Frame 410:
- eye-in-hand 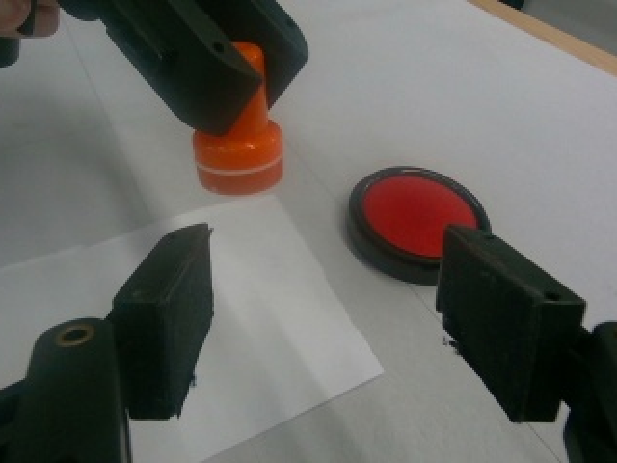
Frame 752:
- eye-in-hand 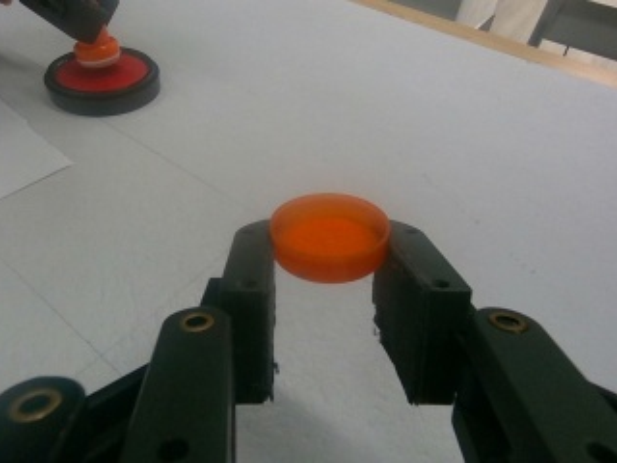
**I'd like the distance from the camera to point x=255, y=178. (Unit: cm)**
approx. 22.2 cm

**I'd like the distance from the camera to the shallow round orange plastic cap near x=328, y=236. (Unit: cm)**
approx. 9.8 cm

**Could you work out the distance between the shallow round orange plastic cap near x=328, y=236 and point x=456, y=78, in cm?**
approx. 28.0 cm

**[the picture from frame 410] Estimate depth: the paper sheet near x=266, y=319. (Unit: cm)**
approx. 17.2 cm

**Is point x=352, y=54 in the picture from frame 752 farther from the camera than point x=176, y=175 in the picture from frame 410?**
yes

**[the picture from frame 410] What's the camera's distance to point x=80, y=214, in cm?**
approx. 19.8 cm

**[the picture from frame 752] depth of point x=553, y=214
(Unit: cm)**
approx. 22.8 cm

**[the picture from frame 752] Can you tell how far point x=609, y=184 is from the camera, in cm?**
approx. 25.3 cm

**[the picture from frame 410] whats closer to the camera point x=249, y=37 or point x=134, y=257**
point x=249, y=37

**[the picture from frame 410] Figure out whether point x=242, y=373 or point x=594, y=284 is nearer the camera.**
point x=242, y=373

